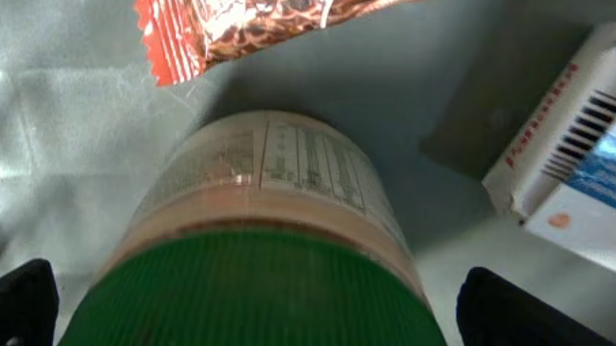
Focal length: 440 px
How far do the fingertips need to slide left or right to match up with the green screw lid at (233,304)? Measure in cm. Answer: left by 0.3
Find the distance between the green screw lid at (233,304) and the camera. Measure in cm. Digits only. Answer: 5.3
